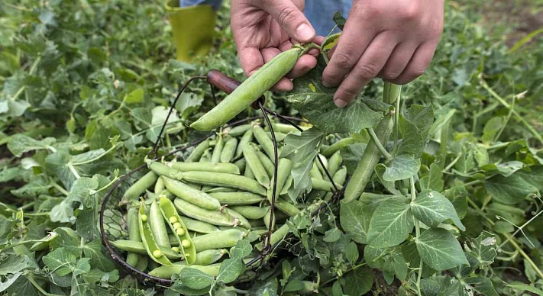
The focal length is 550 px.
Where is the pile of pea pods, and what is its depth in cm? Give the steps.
Location: (218, 201)
Edge pixels: (112, 245), (337, 151)
Span in the image = sqrt((337 - 112)^2 + (245 - 151)^2) = 244 px
Actual span ≈ 24.9 cm
Distance = focal length * actual span / span in the image = 550 * 24.9 / 244 = 56.1 cm
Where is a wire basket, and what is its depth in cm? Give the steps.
Location: (120, 210)
Edge pixels: (104, 242), (301, 130)
Span in the image = sqrt((301 - 104)^2 + (242 - 130)^2) = 227 px
Actual span ≈ 23.6 cm
Distance = focal length * actual span / span in the image = 550 * 23.6 / 227 = 57.2 cm
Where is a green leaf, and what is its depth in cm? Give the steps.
Location: (326, 107)
Edge pixels: (294, 85), (370, 127)
Span in the image = sqrt((370 - 294)^2 + (127 - 85)^2) = 87 px
Actual span ≈ 7.4 cm
Distance = focal length * actual span / span in the image = 550 * 7.4 / 87 = 46.8 cm
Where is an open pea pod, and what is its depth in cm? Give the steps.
Location: (178, 229)
Edge pixels: (161, 195), (193, 262)
Span in the image = sqrt((193 - 161)^2 + (262 - 195)^2) = 74 px
Actual span ≈ 7.3 cm
Distance = focal length * actual span / span in the image = 550 * 7.3 / 74 = 54.3 cm
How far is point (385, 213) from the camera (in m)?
0.473
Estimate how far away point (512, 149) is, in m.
0.628
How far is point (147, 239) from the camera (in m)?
0.528
